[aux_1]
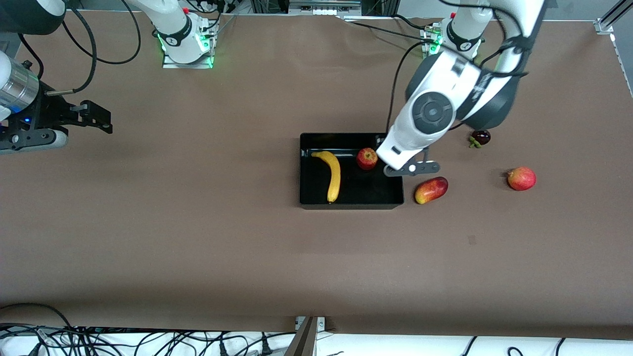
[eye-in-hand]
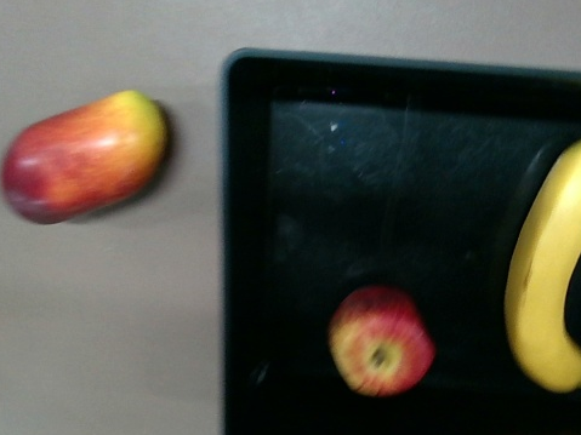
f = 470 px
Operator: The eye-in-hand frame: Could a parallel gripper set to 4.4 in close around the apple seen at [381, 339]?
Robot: Yes
